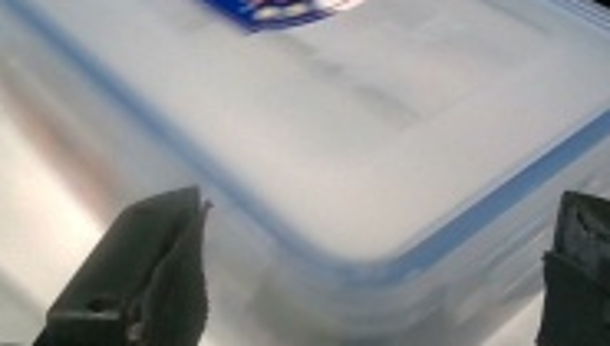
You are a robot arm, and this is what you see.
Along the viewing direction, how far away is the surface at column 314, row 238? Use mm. I'd estimate 144 mm.
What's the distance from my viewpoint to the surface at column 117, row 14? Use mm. That's 193 mm.
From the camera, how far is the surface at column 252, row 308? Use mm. Estimated at 157 mm.
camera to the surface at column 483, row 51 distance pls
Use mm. Estimated at 196 mm.
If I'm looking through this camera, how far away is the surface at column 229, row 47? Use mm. Approximately 188 mm.
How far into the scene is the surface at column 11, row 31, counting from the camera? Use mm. It's roughly 187 mm from the lens.
